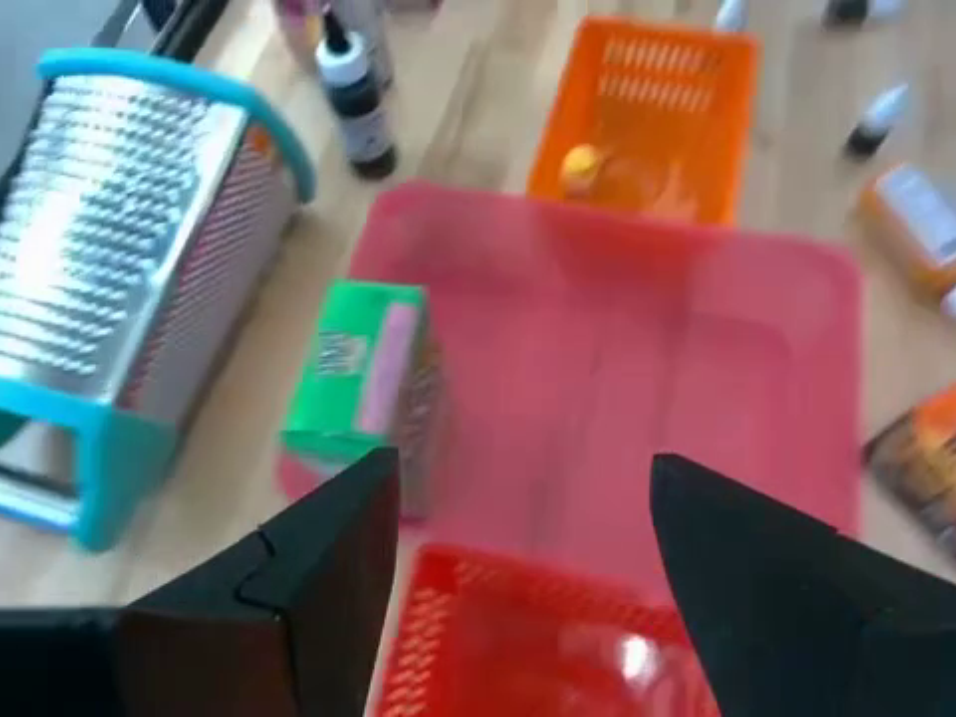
Robot, how far are your fingertips from the tiny yellow-capped bottle near x=937, y=249? Reply in plain English.
Answer:
The fingertips are 36.2 centimetres from the tiny yellow-capped bottle near x=937, y=249.
